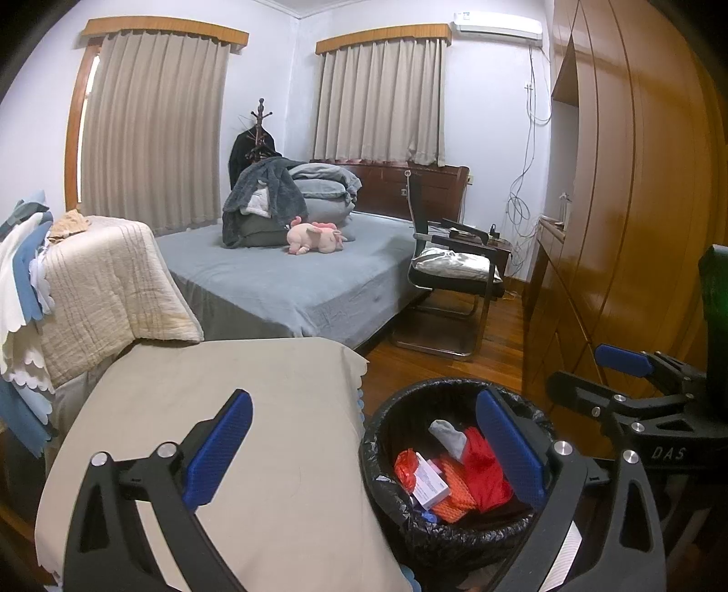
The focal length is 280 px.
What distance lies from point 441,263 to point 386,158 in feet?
5.469

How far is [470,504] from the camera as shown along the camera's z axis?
365 millimetres

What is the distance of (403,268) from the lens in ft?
4.979

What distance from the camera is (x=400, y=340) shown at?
1535 millimetres

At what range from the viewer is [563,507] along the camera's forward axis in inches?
1.82

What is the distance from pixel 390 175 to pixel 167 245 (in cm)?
204.5

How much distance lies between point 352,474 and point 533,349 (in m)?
1.309

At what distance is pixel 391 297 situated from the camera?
1.436 metres

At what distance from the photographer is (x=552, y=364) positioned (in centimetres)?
84.7

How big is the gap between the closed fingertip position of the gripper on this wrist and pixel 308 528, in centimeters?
28.0

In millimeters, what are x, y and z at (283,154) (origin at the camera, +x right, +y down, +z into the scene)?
(-991, -1897, 2918)

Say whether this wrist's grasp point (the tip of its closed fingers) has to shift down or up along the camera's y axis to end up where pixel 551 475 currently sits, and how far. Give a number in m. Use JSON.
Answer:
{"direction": "down", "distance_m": 0.018}

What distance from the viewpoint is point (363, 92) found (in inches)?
86.62

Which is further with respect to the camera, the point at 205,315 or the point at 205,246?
the point at 205,246

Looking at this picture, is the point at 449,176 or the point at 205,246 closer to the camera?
the point at 205,246

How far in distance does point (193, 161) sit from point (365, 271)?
7.166 ft

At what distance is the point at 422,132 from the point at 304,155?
142.9 cm

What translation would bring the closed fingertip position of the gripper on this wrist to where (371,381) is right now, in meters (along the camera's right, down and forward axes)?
(0.032, 0.291, 1.123)

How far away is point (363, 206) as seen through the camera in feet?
8.894

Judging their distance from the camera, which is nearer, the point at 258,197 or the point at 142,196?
the point at 258,197

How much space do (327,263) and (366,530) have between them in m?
1.124

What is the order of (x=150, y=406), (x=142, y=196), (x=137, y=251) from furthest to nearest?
(x=142, y=196), (x=137, y=251), (x=150, y=406)

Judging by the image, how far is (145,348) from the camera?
1.713 ft

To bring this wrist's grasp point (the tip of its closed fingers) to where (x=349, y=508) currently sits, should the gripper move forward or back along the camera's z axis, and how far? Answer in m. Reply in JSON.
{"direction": "forward", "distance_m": 0.167}

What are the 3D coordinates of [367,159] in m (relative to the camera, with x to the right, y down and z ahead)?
(0.032, -1.507, 2.494)

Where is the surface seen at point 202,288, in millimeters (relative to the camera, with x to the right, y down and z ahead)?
(-681, -95, 1029)

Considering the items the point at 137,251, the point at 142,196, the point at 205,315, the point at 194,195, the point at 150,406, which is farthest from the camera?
the point at 194,195
